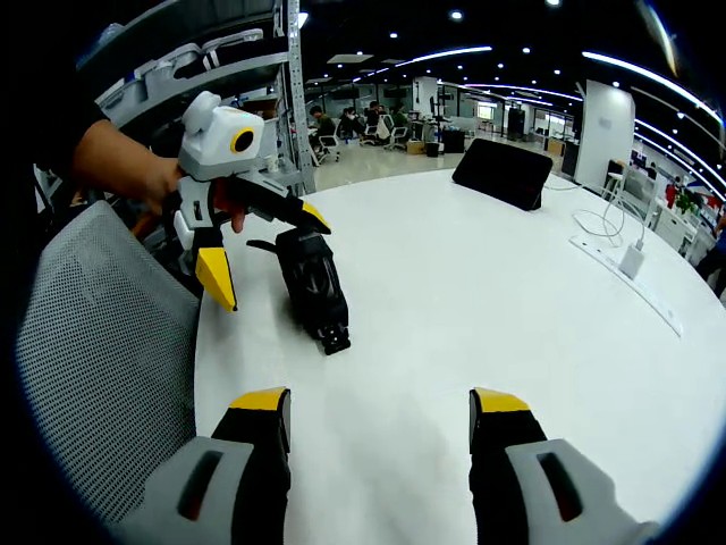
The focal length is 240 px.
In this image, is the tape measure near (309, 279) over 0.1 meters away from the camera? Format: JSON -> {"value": true}
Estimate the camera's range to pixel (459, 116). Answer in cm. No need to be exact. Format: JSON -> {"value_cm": 458}
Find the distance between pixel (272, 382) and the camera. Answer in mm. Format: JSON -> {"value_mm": 181}
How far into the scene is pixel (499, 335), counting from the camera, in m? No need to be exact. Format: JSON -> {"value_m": 0.20}
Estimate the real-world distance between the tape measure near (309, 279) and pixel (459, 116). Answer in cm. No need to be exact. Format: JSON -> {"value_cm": 626}
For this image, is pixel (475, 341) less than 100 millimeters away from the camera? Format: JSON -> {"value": false}
